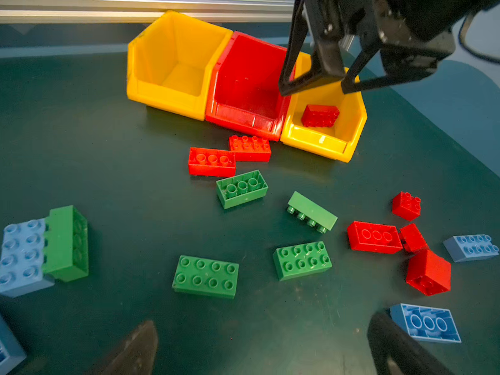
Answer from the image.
> left or right of the jaws: the green brick located at (203, 276)
Left.
> left or right of the jaws: the blue brick located at (22, 279)
Left.
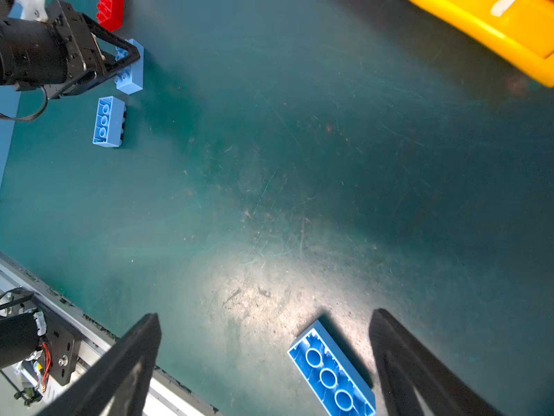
> left or right of the jaws: the light blue lego located at (108, 130)
Left.
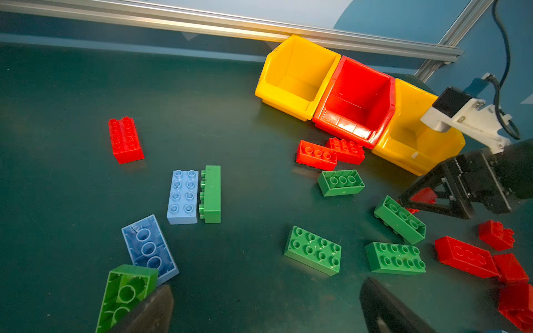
> left or right of the jaws: the blue brick located at (147, 245)
Left.
